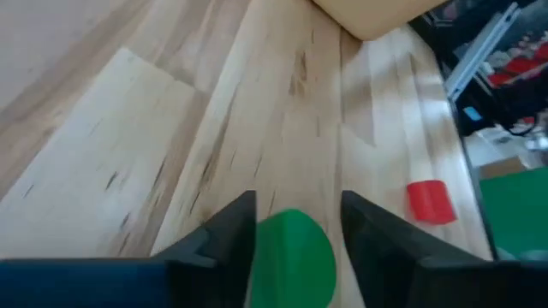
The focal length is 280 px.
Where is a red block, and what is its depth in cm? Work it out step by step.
Location: (431, 205)
Edges: (422, 182), (437, 224)
Apparent size = sqrt((437 - 422)**2 + (224 - 182)**2) = 45 px
Real size ~ 3.4 cm
Depth = focal length * real size / apparent size = 280 * 3.4 / 45 = 21.2 cm
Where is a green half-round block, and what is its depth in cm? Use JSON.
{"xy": [294, 261], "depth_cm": 9.5}
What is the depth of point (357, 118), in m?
0.217
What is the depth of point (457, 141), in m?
0.357
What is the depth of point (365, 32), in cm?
25.4
